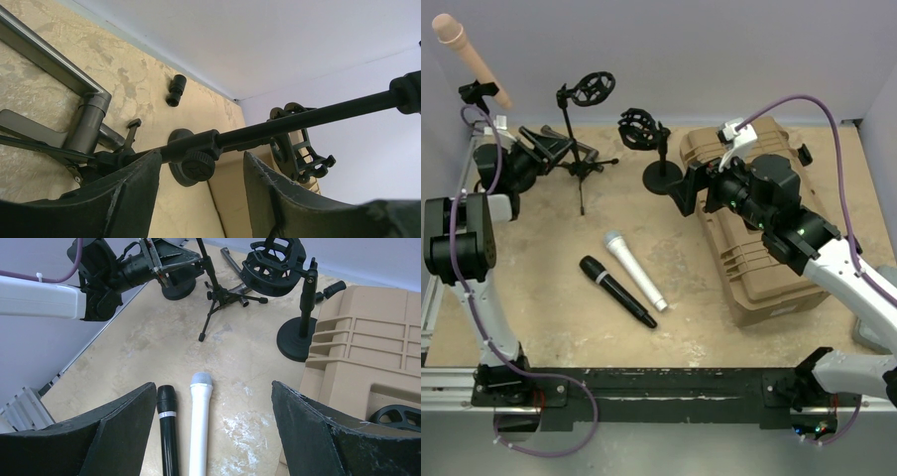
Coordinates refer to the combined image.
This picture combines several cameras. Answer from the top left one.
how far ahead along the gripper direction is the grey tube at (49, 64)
0.096 meters in the pointing direction.
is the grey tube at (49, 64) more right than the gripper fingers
No
